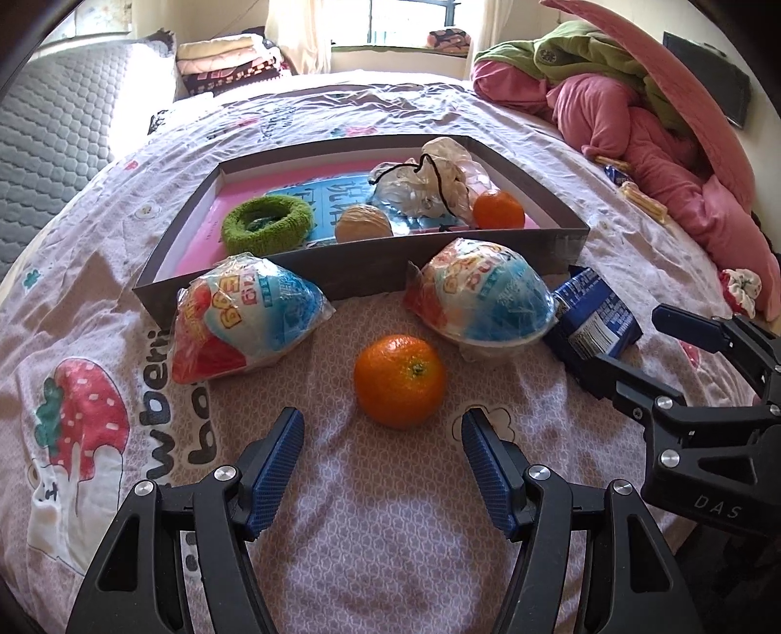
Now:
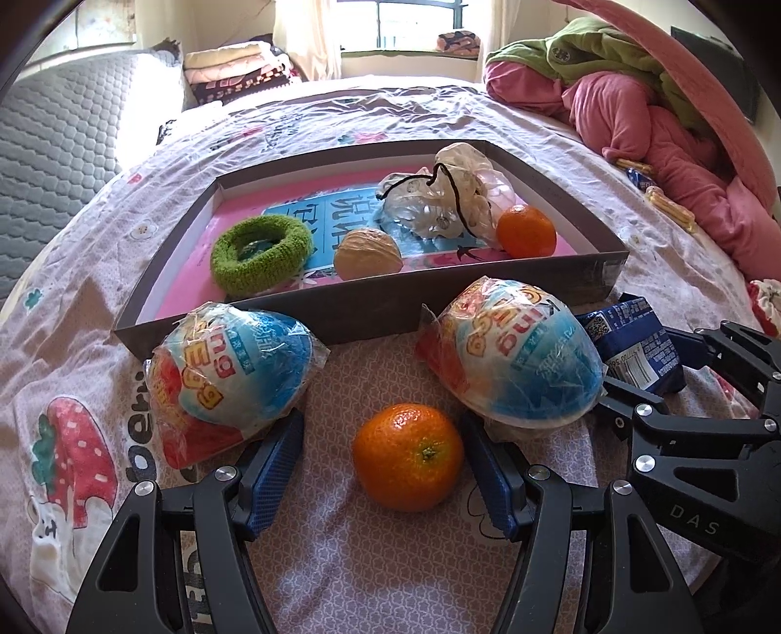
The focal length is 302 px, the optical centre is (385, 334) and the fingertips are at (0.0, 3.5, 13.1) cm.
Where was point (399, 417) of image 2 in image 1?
[392, 341]
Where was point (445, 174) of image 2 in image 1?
[430, 163]
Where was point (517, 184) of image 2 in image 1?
[493, 173]
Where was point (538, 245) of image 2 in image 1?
[508, 223]
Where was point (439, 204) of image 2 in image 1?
[424, 188]
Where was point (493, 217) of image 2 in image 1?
[470, 200]
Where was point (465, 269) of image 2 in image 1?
[443, 236]
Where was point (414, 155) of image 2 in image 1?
[401, 148]
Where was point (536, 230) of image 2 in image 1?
[506, 211]
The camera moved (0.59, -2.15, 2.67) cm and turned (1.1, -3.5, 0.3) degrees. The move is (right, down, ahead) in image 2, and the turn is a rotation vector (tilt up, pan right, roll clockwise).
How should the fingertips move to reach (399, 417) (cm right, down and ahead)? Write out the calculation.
Same point in image 1: (392, 341)
Lens distortion: small
With the camera's turn undone = (392, 341) rotated by (-1.1, 3.5, -0.3) degrees = (411, 347)
Shift in y = 347 - 417 = -70 px
Pixels from centre = 347 - 334 = 13 px
Depth = (focal length × move down - pixels from centre × move ahead) / shift = (302 × (-2.15) - 13 × 2.67) / (-70) = (-649.3 - 34.71) / (-70) = -684.01 / (-70) = 9.8 cm
Right of the camera = (x - centre x) × depth / focal length = (399 - 385) × 9.8 / 302 = 0.5 cm
Down from the camera = (y - centre y) × depth / focal length = (417 - 334) × 9.8 / 302 = 2.7 cm
Offset = (right, down, depth) - fingertips = (0.5, 2.7, 9.8) - (0.0, 3.5, 13.1) = (0.5, -0.8, -3.3) cm
Between the fingers? maybe
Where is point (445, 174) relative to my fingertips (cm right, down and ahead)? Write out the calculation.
Same point in image 1: (430, 163)
Lens distortion: too large to triangulate
Depth by eye ≈ 16.2 cm
Right of the camera ≈ 3.6 cm
Down from the camera ≈ -9.7 cm
Offset = (right, down, depth) - fingertips = (3.6, -9.7, 16.2) - (0.0, 3.5, 13.1) = (3.6, -13.2, 3.1) cm
Between the fingers? no
